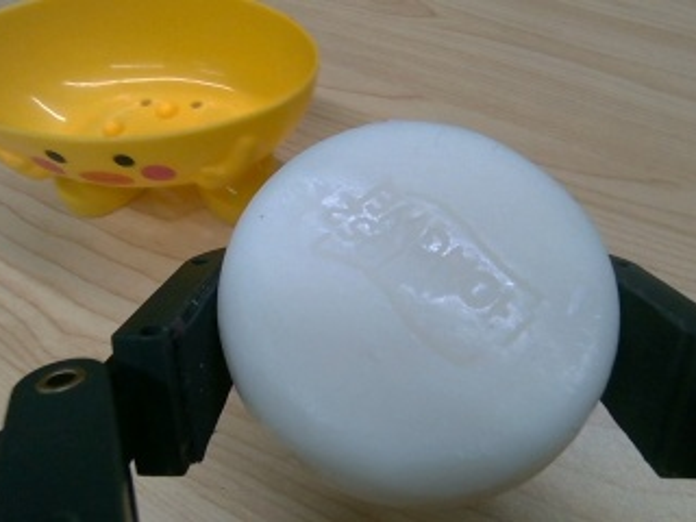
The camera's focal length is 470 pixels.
Would the white soap bar located at (418, 312) be more than 17 centimeters from the camera in this shot?
=> no
In this picture, how far from the camera is the yellow bowl located at (120, 88)? Roughly is fine.
=> ~19 centimeters
How far does the camera sit from the spot at (14, 309)? Roughly is fine.
=> ~17 centimeters
